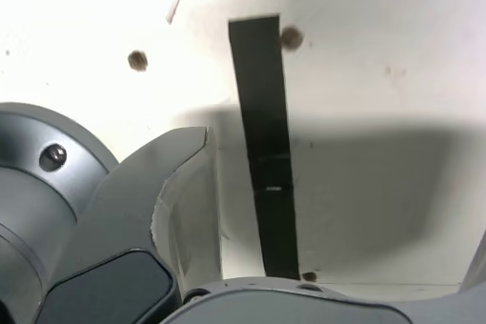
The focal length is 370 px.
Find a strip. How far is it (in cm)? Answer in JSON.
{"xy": [267, 146], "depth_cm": 17.1}
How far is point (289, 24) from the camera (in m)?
0.14
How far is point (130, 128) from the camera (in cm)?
17.8
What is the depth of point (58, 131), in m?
0.17
